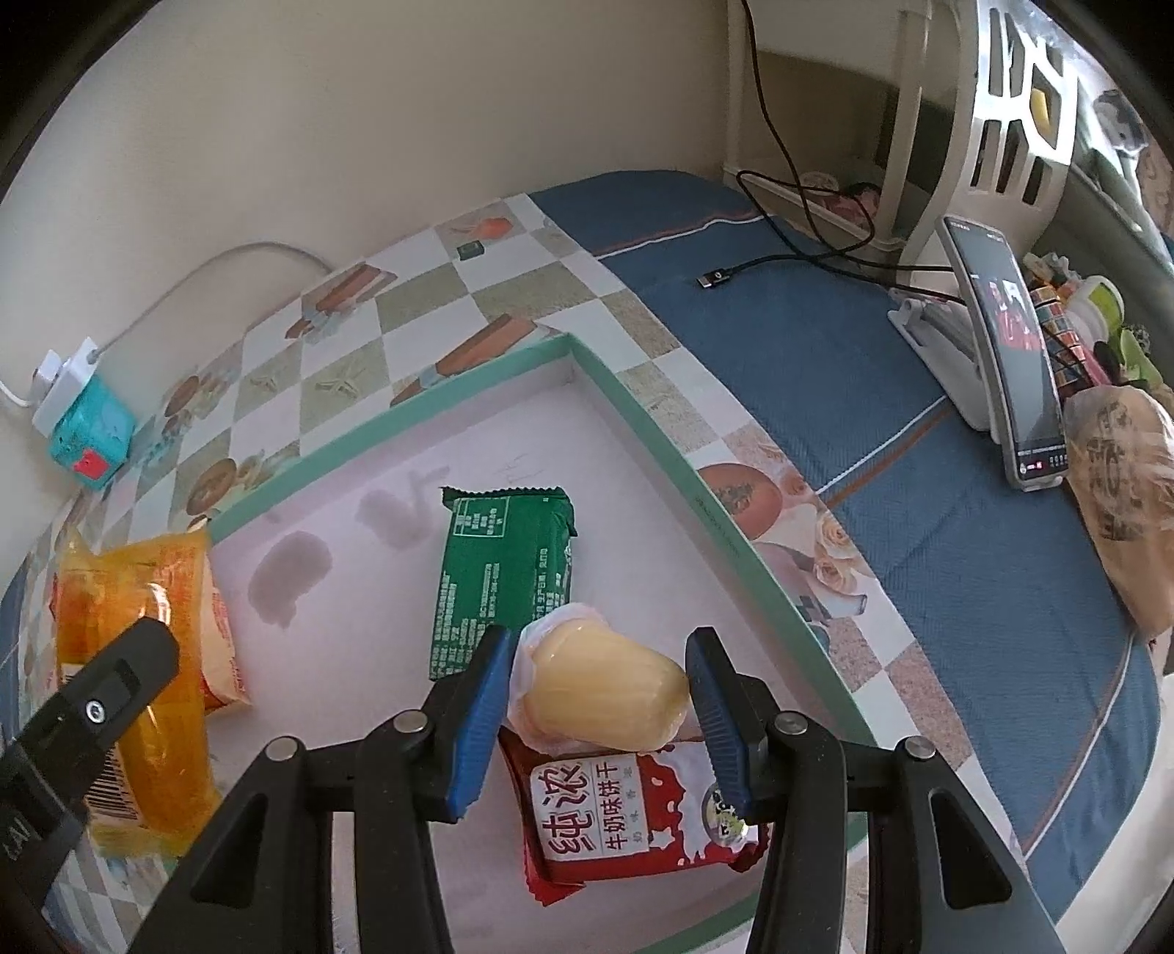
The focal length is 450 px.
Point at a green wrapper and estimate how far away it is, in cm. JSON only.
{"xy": [507, 551], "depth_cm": 15.1}
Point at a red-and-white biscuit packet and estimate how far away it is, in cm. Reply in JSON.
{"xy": [605, 816], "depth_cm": 10.8}
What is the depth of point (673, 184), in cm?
35.5
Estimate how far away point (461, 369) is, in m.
0.235
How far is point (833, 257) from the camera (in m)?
0.278
